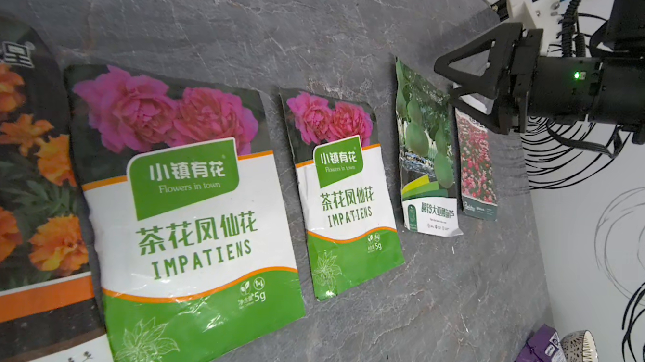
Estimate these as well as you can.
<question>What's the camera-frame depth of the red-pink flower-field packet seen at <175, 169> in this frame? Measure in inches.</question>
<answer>Around 6.8 in</answer>
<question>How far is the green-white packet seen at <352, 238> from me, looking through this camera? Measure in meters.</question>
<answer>Around 0.262 m</answer>
